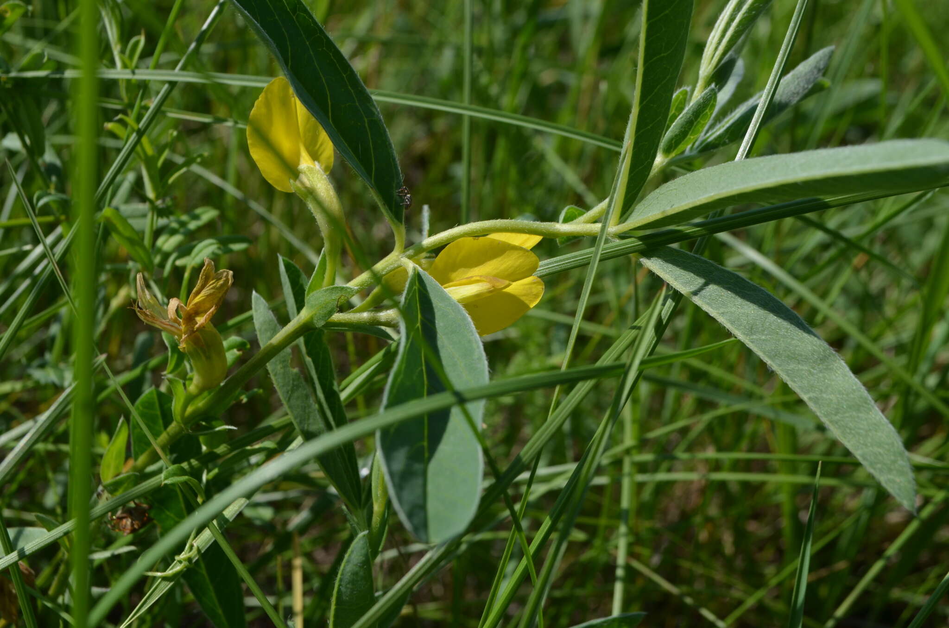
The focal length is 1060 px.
In this image, the depth of the yellow flower at (192, 323) is roughly 190 millimeters.
Between the spot at (18, 87) and the green leaflet at (438, 436), the one that comes first in depth is the green leaflet at (438, 436).
For the spot at (800, 176) versus the yellow petal at (285, 135), closer to the camera is the spot at (800, 176).
